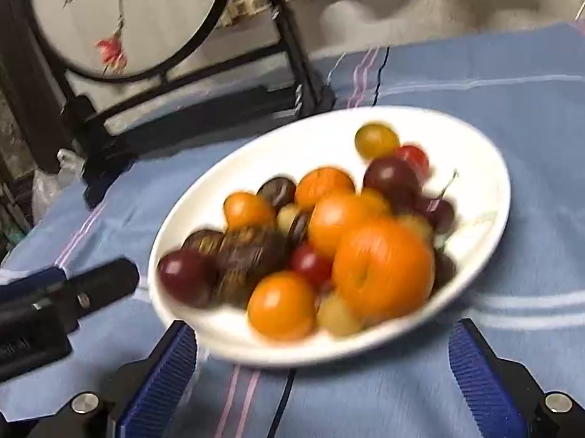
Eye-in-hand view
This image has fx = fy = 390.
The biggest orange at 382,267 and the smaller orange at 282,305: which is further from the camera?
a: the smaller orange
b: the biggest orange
a
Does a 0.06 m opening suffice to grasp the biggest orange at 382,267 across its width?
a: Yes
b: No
a
